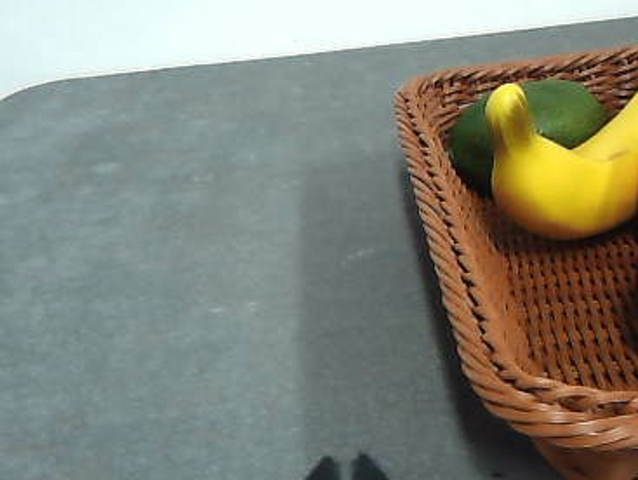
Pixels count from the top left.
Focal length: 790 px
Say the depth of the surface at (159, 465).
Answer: ~0.289 meters
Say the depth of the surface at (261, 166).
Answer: ~0.514 meters
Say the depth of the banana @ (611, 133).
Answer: ~0.370 meters
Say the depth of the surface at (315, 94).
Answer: ~0.623 meters
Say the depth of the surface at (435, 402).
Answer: ~0.301 meters
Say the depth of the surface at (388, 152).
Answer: ~0.511 meters
